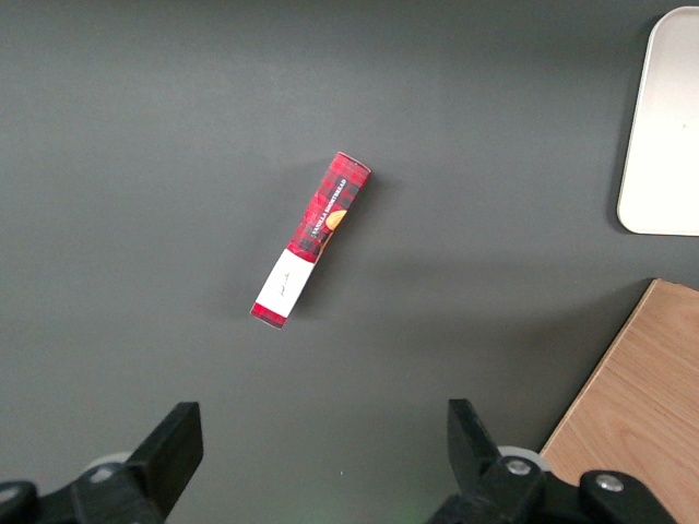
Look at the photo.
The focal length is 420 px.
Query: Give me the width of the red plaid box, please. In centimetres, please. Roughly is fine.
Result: 4 centimetres.
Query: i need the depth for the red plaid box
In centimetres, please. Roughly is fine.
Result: 47 centimetres.
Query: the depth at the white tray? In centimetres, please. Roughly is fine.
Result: 55 centimetres.
